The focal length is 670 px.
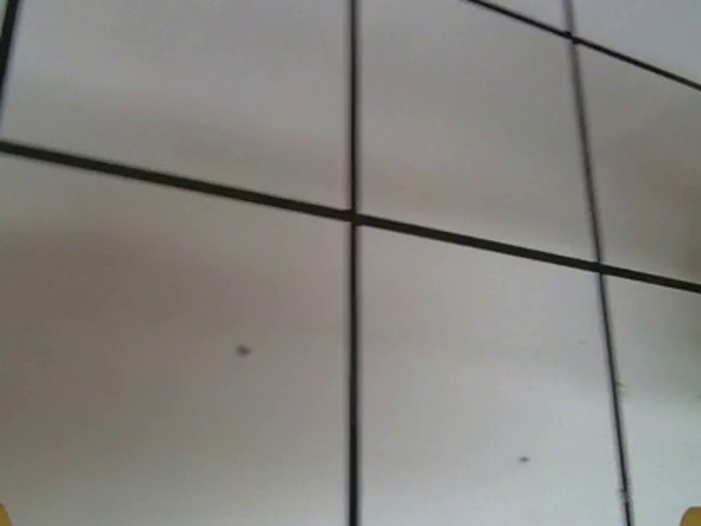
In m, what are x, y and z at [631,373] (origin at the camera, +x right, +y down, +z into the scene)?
(0.099, 0.039, 0.233)

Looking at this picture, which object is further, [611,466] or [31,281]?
[611,466]

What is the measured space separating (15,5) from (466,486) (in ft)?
0.591

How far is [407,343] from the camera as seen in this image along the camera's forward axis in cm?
19.6

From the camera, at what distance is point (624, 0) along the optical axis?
30.3cm

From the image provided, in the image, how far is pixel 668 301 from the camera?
0.254 metres

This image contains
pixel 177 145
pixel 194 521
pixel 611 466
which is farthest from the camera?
pixel 611 466

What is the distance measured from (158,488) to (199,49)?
0.123m

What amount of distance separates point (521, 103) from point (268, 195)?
11.4 centimetres

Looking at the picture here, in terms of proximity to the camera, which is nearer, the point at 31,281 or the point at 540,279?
the point at 31,281

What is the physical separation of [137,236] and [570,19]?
0.675 feet

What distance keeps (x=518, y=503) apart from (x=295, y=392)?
78 millimetres

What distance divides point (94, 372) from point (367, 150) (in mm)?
106

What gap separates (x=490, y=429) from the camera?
200 mm

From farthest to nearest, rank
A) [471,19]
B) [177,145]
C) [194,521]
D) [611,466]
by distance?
[471,19] > [611,466] > [177,145] > [194,521]

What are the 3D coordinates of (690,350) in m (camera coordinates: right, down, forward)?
(0.128, 0.033, 0.252)

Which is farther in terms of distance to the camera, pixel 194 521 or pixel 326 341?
pixel 326 341

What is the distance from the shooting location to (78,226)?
0.164 meters

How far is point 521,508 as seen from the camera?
196 mm

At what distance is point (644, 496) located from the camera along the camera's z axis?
0.219m

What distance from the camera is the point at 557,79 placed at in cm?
26.5

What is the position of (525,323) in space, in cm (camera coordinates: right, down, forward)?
(5.7, 2.0, 21.9)

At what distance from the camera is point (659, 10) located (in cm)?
31.4
